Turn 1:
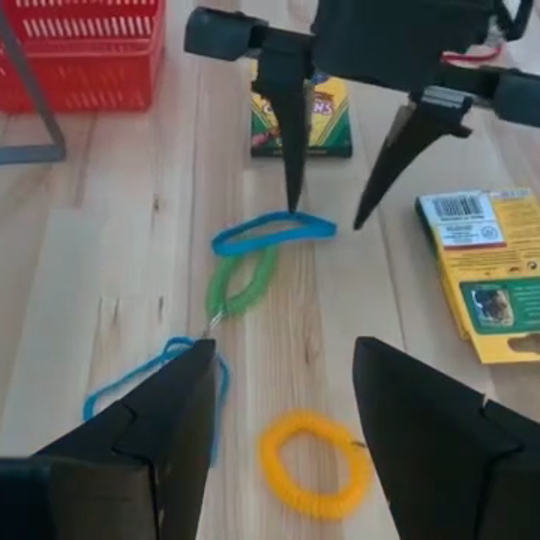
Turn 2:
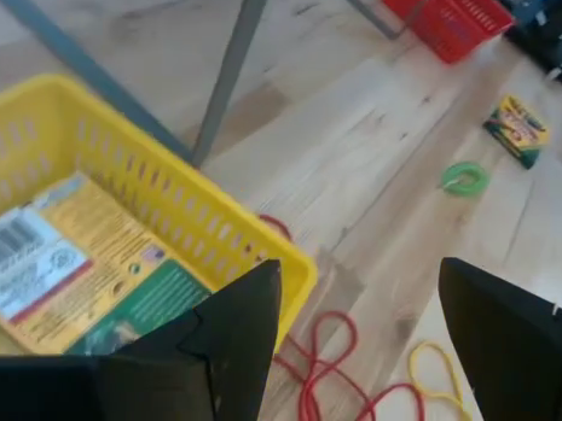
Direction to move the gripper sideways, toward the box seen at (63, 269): left.
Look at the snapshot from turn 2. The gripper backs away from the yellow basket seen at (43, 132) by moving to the right.
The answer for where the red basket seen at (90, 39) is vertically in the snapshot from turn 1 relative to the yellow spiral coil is up.
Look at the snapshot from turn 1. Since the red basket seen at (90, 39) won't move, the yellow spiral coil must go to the left in the image to meet it.
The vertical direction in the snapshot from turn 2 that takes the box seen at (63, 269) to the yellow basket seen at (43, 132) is up.
